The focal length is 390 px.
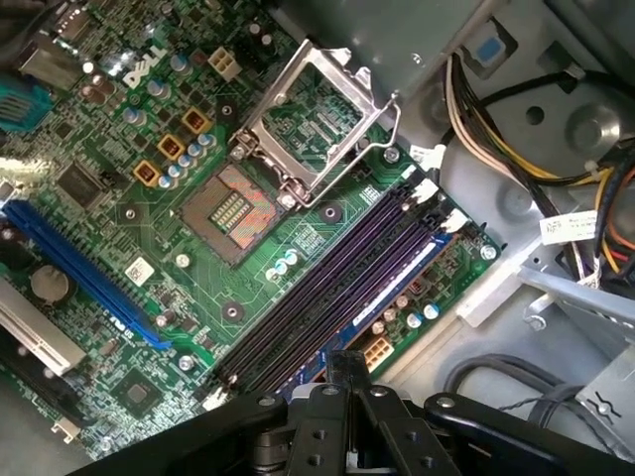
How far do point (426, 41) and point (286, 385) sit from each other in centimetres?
16.7

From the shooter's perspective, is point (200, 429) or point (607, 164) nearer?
point (200, 429)

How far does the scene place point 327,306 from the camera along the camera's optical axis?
205 mm

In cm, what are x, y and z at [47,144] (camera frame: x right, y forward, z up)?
(-14.4, 20.6, 5.2)

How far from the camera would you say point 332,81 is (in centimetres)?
17.9

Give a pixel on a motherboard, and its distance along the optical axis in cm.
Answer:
(150,198), 20.7 cm

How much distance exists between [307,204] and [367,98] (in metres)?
0.059

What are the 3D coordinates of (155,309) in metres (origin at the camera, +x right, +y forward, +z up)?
(-0.089, 0.213, -0.037)

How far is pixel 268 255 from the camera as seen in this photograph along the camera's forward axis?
0.686 ft

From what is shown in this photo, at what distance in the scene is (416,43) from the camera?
12.6cm

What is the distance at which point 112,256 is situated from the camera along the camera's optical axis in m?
0.211

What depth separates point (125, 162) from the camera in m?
0.206

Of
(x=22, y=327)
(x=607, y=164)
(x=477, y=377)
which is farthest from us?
(x=477, y=377)

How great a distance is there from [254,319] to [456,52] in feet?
0.547

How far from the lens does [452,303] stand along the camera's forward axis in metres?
0.219

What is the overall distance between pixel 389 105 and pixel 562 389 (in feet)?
0.559

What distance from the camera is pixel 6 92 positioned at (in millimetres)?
178

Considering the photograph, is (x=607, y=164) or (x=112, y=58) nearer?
(x=607, y=164)
